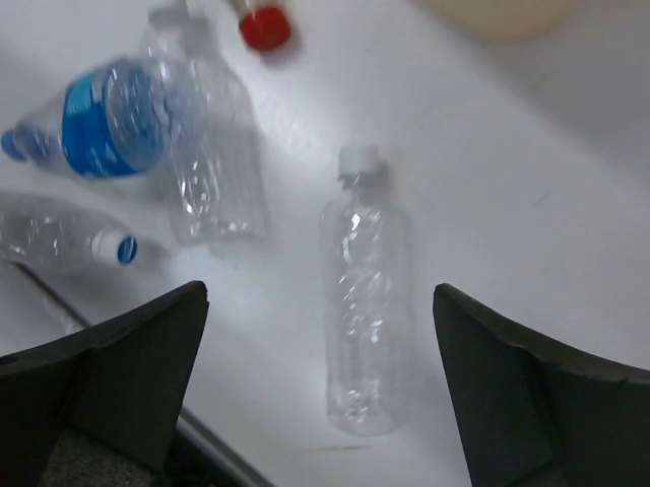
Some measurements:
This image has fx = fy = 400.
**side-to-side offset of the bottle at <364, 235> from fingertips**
About 1.2 in right.

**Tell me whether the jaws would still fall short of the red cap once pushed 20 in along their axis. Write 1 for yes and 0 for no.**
0

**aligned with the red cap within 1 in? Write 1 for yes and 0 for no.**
0

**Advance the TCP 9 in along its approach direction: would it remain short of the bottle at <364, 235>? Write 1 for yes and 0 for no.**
0

